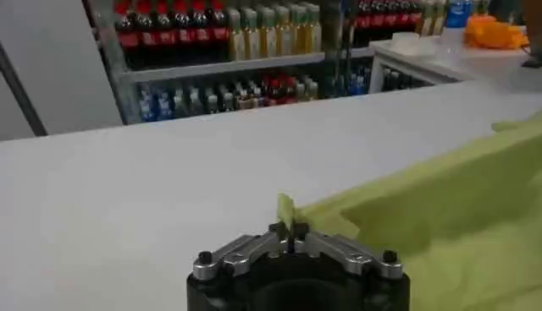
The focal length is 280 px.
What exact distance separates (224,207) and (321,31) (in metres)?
1.172

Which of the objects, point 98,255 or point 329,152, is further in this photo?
point 329,152

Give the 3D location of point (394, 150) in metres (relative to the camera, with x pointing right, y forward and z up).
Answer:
(0.193, 0.441, 0.013)

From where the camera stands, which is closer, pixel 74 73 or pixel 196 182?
pixel 196 182

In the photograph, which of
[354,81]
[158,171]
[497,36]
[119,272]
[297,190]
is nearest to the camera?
[119,272]

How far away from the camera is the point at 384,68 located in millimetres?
1214

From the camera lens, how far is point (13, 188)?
1.265ft

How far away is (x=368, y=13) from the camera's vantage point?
1.310m

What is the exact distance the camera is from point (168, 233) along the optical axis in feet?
1.007

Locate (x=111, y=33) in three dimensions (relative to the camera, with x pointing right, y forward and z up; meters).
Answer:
(-0.610, 1.053, 0.478)

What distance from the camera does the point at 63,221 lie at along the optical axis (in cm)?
32.7

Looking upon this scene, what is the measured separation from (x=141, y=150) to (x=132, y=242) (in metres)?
0.208

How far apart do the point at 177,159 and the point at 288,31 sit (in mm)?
991

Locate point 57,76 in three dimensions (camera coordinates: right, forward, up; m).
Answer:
(-1.209, 1.560, 0.466)

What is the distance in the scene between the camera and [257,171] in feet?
1.327

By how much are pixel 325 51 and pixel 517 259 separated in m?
1.199

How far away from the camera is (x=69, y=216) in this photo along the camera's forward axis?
0.335 meters

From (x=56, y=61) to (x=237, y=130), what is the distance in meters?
1.586

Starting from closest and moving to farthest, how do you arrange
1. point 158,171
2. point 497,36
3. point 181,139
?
point 158,171, point 181,139, point 497,36

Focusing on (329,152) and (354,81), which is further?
(354,81)

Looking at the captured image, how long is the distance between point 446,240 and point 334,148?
213 millimetres

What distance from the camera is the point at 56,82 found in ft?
5.157

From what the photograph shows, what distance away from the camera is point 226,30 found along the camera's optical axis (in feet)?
3.833
